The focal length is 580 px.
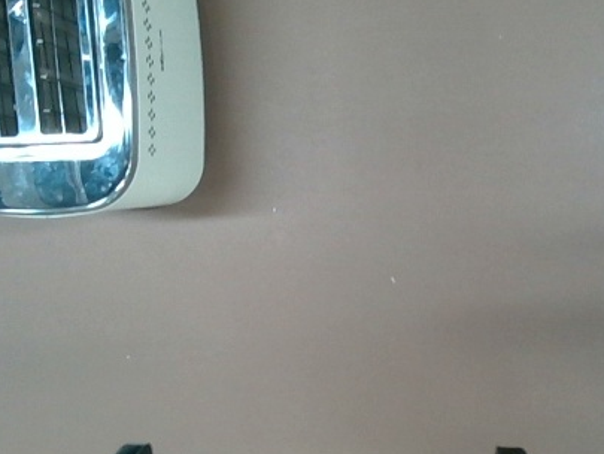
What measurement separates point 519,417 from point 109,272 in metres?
0.451

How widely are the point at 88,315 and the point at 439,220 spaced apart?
0.380 metres

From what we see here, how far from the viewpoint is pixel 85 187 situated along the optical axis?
448 mm

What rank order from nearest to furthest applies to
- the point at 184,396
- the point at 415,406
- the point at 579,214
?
the point at 579,214, the point at 415,406, the point at 184,396

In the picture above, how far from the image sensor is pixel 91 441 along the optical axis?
2.101 feet

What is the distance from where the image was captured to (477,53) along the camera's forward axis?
54.7 centimetres

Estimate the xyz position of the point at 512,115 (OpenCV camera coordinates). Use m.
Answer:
(0.202, -0.107, 0.545)

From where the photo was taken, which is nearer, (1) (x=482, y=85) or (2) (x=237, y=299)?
(1) (x=482, y=85)

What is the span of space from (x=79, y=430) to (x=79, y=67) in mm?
390

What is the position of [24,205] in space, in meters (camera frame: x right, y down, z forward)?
(-0.209, -0.016, 0.460)

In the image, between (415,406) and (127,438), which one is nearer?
(415,406)

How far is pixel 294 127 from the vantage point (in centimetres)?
58.0

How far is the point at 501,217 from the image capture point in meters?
0.552

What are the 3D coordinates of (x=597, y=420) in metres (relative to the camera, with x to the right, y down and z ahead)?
(0.301, 0.197, 0.550)

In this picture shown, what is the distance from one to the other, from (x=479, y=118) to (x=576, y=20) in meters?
0.126

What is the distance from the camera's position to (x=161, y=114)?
0.479 meters

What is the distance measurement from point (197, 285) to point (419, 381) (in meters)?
0.249

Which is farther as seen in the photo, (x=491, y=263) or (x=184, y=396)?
(x=184, y=396)

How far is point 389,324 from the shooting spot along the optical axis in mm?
578

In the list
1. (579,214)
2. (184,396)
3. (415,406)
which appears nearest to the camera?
(579,214)

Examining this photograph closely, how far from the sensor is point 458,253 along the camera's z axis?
0.562 m

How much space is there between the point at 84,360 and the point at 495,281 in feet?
1.446

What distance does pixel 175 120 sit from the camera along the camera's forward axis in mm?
505
